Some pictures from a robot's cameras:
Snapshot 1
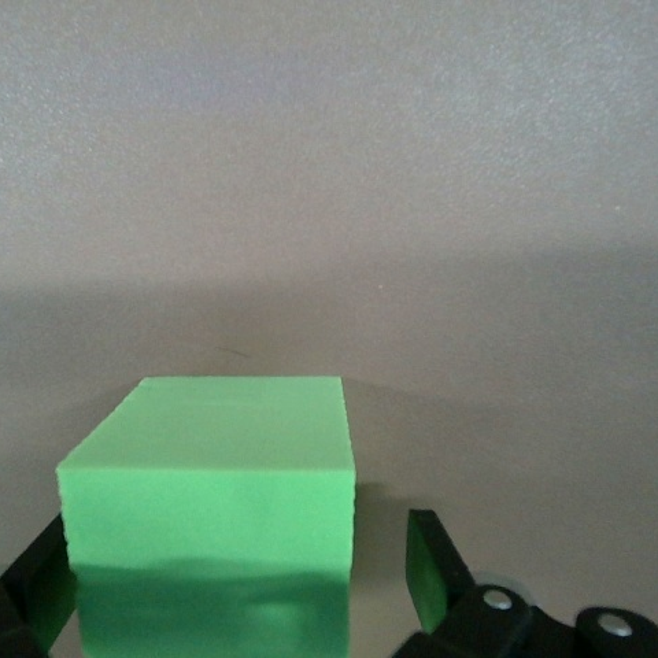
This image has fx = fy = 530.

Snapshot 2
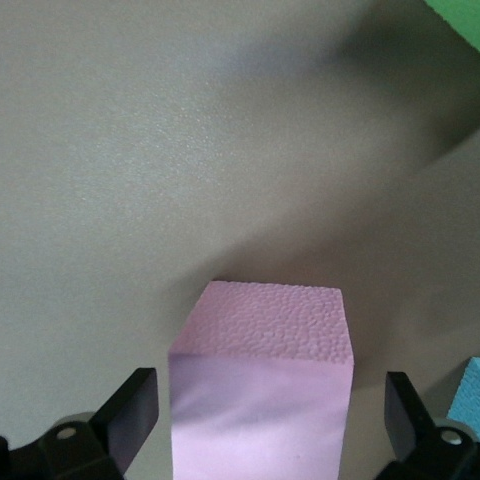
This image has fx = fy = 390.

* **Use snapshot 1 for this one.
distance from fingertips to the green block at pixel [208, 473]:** 72 millimeters
